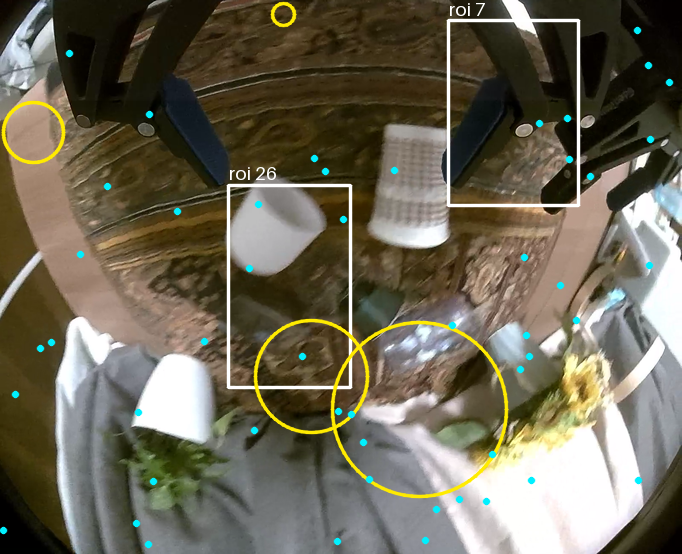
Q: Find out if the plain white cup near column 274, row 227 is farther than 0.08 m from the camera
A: Yep
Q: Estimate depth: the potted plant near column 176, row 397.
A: It's roughly 0.299 m from the lens.
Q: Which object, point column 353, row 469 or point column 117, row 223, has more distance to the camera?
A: Point column 353, row 469 is deeper.
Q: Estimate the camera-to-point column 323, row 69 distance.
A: Looks like 0.173 m.
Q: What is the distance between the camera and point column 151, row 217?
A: It's roughly 0.228 m from the lens.
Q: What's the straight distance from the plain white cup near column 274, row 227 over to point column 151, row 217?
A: Around 0.161 m.
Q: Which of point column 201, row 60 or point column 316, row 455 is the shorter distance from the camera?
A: Point column 201, row 60, it seems.
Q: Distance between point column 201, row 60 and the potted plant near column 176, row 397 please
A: Close to 0.421 m.
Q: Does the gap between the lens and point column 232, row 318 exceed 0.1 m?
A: Yep
